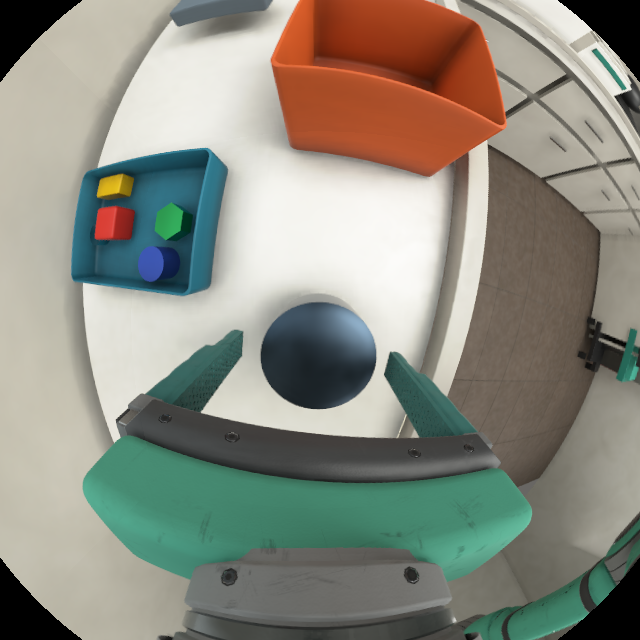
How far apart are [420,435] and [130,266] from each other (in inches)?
13.39

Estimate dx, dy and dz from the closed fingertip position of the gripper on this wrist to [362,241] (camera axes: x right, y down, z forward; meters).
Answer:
(0.047, -0.110, 0.026)

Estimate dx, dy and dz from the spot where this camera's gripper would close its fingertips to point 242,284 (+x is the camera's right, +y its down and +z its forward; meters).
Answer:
(-0.077, -0.067, 0.034)

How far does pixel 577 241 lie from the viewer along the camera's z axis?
1.073 meters

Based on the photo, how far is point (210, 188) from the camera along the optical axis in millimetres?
182

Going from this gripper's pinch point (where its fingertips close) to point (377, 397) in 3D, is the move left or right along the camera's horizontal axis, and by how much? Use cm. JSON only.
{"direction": "right", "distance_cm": 7.3}

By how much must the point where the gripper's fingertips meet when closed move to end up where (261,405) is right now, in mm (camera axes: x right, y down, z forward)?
(-67, 74, 68)

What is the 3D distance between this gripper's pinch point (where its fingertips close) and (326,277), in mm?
81

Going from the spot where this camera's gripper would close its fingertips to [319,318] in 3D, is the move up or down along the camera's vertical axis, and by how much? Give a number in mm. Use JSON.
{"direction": "up", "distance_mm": 31}

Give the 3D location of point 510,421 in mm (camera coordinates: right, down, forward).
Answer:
(1569, 836, 1414)

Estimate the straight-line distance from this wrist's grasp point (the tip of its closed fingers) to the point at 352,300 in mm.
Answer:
74

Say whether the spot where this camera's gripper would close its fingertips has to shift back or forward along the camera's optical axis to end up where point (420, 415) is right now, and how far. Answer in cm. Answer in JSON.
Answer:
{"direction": "back", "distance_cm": 7.6}

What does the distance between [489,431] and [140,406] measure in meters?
2.123

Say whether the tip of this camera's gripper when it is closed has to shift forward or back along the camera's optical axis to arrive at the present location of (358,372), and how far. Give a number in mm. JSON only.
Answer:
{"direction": "back", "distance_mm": 25}

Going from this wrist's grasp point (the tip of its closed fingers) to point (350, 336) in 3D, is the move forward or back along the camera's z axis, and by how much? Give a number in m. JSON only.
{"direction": "back", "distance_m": 0.032}

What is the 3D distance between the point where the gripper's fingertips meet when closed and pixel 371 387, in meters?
0.104

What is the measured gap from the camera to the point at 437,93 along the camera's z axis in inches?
6.69

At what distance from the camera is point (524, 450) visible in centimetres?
153.8

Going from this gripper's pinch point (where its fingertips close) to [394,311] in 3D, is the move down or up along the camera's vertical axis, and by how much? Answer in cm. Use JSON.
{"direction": "up", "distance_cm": 3.9}

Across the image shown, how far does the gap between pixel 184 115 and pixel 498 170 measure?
1.646m
